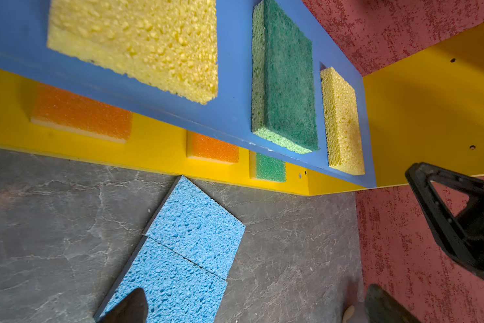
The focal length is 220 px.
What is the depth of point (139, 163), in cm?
23.6
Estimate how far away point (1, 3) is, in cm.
8.4
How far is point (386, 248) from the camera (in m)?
0.66
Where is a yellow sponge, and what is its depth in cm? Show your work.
Pixel: (140, 26)
Edges: (47, 41), (216, 41)
Size in the image = 216 - 47 = 169 px
Real size ≈ 8.1 cm
Distance from the camera = focal length × real size / size in the image = 220 × 8.1 / 169 = 10.5 cm
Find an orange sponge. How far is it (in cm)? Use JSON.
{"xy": [64, 110], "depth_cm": 18.1}
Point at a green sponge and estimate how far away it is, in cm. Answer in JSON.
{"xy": [283, 87], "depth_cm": 18.2}
